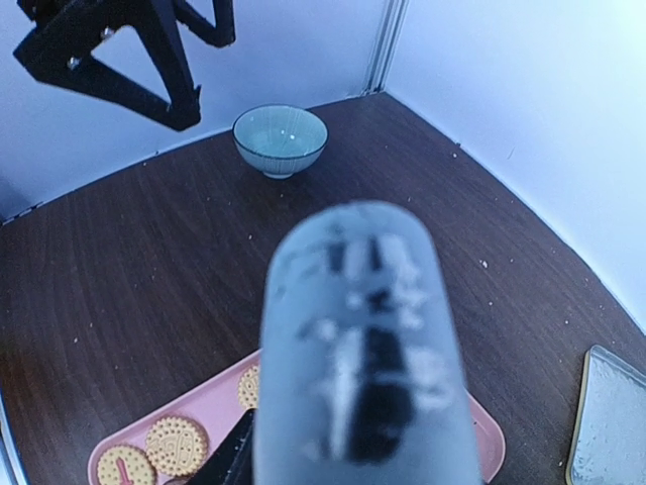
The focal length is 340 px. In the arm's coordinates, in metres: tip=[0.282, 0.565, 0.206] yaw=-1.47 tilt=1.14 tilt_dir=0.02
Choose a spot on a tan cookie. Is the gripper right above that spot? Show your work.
Tan cookie: pixel (124, 464)
Where the gripper would land: (294, 462)
Error right in the picture ≈ -0.132 m
Error up in the picture ≈ -0.023 m
Picture right, in the arm's axes = (cos(yaw), sin(yaw)) = (cos(-1.47), sin(-1.47)) = (0.101, -0.995)
Picture up, in the arm's axes = (-sin(yaw), cos(yaw)) = (0.995, 0.101)
Move = error right × picture right + error up × picture up = -0.132 × (0.101, -0.995) + (-0.023) × (0.995, 0.101) = (-0.036, 0.129) m
Target = tip + move = (0.282, 0.565) + (-0.036, 0.129) = (0.246, 0.694) m
Length of the move = √((-0.036)² + 0.129²) = 0.134 m
Lined up (within 0.02 m)? 0.134 ≥ 0.02, so no
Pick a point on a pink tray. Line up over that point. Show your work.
Pink tray: pixel (218, 419)
Where the gripper would land: (294, 462)
Error right in the picture ≈ -0.061 m
Error up in the picture ≈ 0.029 m
Picture right, in the arm's axes = (cos(yaw), sin(yaw)) = (cos(-1.47), sin(-1.47)) = (0.101, -0.995)
Picture up, in the arm's axes = (-sin(yaw), cos(yaw)) = (0.995, 0.101)
Move = error right × picture right + error up × picture up = -0.061 × (0.101, -0.995) + 0.029 × (0.995, 0.101) = (0.023, 0.064) m
Target = tip + move = (0.282, 0.565) + (0.023, 0.064) = (0.305, 0.629) m
Length of the move = √(0.023² + 0.064²) = 0.068 m
Lined up already (within 0.02 m)? 0.068 ≥ 0.02, so no
